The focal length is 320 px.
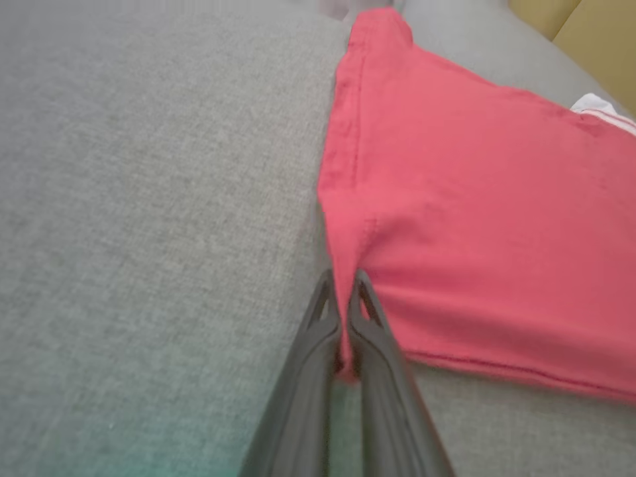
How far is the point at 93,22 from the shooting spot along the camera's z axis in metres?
0.187

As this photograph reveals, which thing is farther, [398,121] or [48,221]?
[398,121]

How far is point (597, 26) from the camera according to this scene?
1048 millimetres

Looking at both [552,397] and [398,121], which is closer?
[552,397]

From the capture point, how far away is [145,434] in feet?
0.268

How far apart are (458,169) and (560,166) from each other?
0.325 feet

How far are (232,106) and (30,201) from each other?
91mm

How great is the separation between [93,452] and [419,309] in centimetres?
10.0

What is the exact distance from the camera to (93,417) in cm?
8.2

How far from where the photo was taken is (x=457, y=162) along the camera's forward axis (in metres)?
0.179

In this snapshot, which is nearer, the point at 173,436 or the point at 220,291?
the point at 173,436

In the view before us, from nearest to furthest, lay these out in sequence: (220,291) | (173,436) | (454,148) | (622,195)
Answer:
(173,436) < (220,291) < (454,148) < (622,195)

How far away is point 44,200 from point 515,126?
0.275 m

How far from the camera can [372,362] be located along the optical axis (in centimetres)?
7.0

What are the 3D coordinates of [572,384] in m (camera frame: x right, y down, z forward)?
(0.098, 0.057, 0.114)

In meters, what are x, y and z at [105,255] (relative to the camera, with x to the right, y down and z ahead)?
(-0.066, 0.005, 0.105)

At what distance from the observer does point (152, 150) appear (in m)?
0.134

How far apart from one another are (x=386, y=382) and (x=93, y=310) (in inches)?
3.33

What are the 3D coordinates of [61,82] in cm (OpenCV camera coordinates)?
(-11.0, -6.7, 14.7)

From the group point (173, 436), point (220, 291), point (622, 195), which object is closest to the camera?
point (173, 436)

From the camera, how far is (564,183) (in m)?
0.200

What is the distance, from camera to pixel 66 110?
5.36 inches

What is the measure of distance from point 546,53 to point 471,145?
78.9 centimetres
